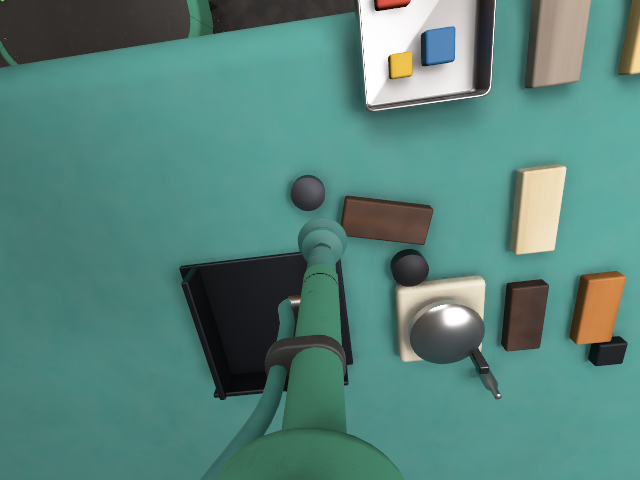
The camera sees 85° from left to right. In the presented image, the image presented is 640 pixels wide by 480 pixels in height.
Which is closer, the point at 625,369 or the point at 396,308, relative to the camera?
the point at 396,308

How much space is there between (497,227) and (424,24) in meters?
0.26

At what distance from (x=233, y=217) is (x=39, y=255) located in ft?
0.91

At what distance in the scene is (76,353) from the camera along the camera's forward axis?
54.1 centimetres

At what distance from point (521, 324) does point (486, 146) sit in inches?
10.21

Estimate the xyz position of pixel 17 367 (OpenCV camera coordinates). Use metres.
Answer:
(-0.481, 0.203, 0.553)

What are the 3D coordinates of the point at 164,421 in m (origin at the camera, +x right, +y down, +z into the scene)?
(-0.268, 0.313, 0.599)

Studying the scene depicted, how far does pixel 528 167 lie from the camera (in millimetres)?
422

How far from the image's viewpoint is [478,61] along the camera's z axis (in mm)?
371

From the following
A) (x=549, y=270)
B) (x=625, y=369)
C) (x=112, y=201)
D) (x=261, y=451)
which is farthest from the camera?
(x=625, y=369)

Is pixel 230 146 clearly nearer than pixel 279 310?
No

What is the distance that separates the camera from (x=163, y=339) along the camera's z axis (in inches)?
20.82

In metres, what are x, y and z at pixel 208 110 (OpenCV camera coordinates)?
(-0.128, -0.149, 0.399)

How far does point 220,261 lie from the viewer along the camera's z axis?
1.546ft

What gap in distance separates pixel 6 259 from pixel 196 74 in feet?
1.22

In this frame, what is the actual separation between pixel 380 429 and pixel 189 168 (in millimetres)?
525

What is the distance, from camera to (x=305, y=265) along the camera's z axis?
468 millimetres

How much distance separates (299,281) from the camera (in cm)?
47.8

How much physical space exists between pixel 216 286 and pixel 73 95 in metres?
0.28

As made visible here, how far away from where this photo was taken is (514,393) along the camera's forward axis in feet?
1.86

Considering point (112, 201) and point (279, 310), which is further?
point (112, 201)

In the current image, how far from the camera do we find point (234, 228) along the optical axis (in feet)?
1.50

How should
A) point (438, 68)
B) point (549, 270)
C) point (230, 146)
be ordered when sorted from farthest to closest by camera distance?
point (549, 270) > point (230, 146) > point (438, 68)
